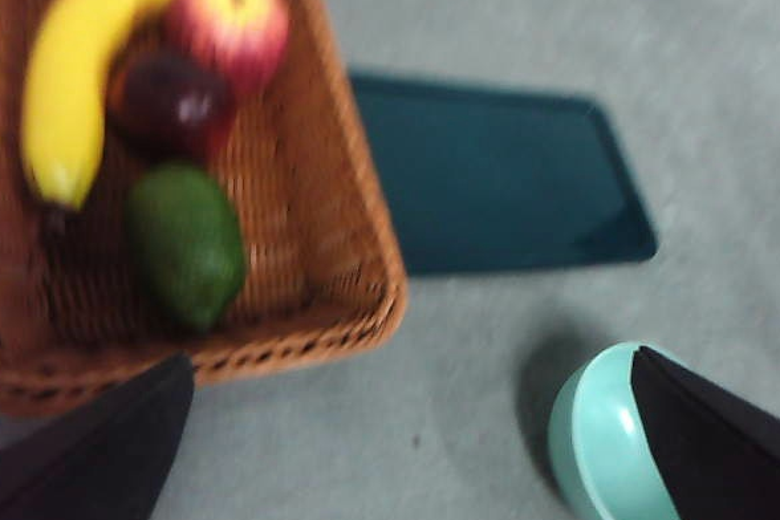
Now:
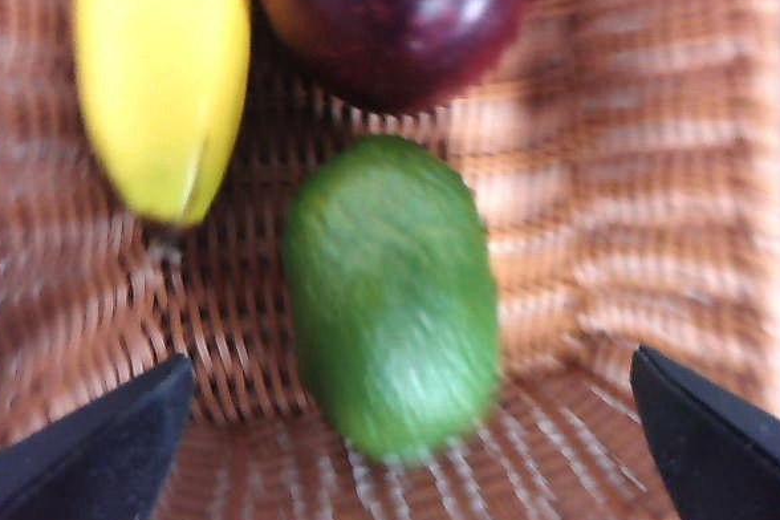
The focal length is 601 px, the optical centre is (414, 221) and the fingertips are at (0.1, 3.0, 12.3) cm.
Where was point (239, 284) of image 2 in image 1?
[96, 267]
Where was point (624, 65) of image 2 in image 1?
[299, 151]
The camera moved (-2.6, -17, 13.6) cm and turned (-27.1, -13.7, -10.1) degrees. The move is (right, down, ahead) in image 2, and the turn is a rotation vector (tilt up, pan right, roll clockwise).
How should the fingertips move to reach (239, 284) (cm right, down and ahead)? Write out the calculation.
Match in image 1: (96, 267)
Lens distortion: small
Without the rotation = (96, 267) rotated by (27.1, 13.7, 10.1) degrees = (265, -67)
Shift in y = -67 − 284 = -351 px
Pixels from centre = -67 − 221 = -288 px
Depth = (focal length × move down − pixels from centre × move ahead) / shift = (601 × (-17) − (-288) × 13.6) / (-351) = (-10217 − (-3916.8)) / (-351) = -6300.2 / (-351) = 17.9 cm
Right of the camera = (x − centre x) × depth / focal length = (239 − 414) × 17.9 / 601 = -5.2 cm
Down from the camera = (y − centre y) × depth / focal length = (284 − 221) × 17.9 / 601 = 1.9 cm
Offset = (right, down, depth) − fingertips = (-5.2, 1.9, 17.9) − (0.1, 3.0, 12.3) = (-5.3, -1.1, 5.6) cm
Between the fingers? no
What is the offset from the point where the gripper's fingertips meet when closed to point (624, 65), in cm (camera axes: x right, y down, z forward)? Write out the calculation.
Match in image 1: (299, 151)
Lens distortion: small
Without the rotation = (299, 151) rotated by (27.1, 13.7, 10.1) degrees = (483, -187)
Shift in y = -187 − 65 = -252 px
Pixels from centre = -187 − 221 = -408 px
Depth = (focal length × move down − pixels from centre × move ahead) / shift = (601 × (-17) − (-408) × 13.6) / (-252) = (-10217 − (-5548.8)) / (-252) = -4668.2 / (-252) = 18.5 cm
Right of the camera = (x − centre x) × depth / focal length = (624 − 414) × 18.5 / 601 = 6.5 cm
Down from the camera = (y − centre y) × depth / focal length = (65 − 221) × 18.5 / 601 = -4.8 cm
Offset = (right, down, depth) − fingertips = (6.5, -4.8, 18.5) − (0.1, 3.0, 12.3) = (6.4, -7.8, 6.2) cm
Between the fingers? no
